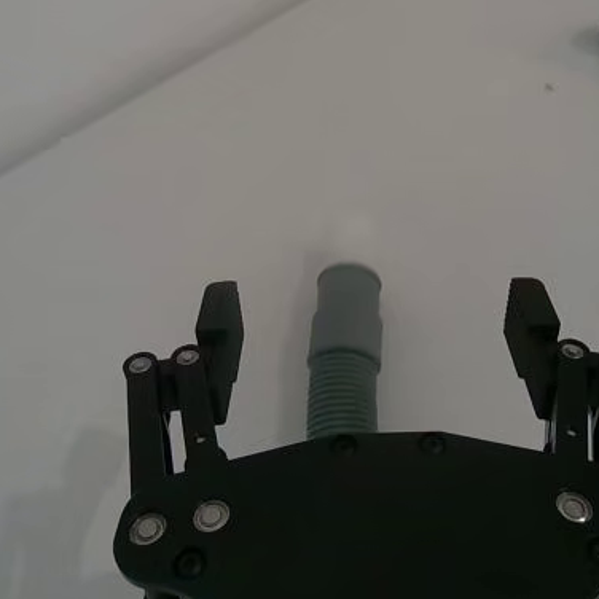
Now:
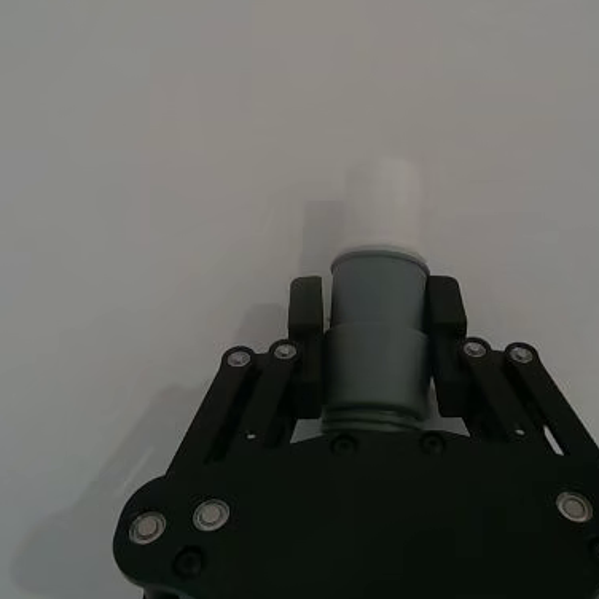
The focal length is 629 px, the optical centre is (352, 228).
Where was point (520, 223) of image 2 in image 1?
[487, 263]
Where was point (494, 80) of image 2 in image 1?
[482, 176]
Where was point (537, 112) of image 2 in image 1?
[510, 197]
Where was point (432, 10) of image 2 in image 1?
[445, 130]
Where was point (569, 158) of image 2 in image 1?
[529, 227]
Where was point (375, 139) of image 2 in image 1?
[396, 206]
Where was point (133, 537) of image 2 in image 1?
on the gripper
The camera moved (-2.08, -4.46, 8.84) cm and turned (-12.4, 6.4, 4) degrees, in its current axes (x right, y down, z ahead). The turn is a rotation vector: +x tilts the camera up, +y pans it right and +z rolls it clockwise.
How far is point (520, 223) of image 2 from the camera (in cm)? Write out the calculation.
Match in image 1: (487, 263)
Lens distortion: small
With the camera's turn undone = (487, 263) rotated by (12.4, -6.4, -4) degrees = (413, 119)
Shift in x = 413 - 520 = -107 px
Pixels from centre = 413 - 352 = 61 px
Depth = (focal length * move right - pixels from centre * move ahead) / shift = (629 * (-2.08) - 61 * 8.84) / (-107) = (-1308.32 - 539.24) / (-107) = -1847.56 / (-107) = 17.3 cm
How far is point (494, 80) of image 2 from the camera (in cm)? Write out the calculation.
Match in image 1: (482, 176)
Lens distortion: small
With the camera's turn undone = (482, 176) rotated by (12.4, -6.4, -4) degrees = (405, 29)
Shift in x = 405 - 494 = -89 px
Pixels from centre = 405 - 352 = 53 px
Depth = (focal length * move right - pixels from centre * move ahead) / shift = (629 * (-2.08) - 53 * 8.84) / (-89) = (-1308.32 - 468.52) / (-89) = -1776.84 / (-89) = 20.0 cm
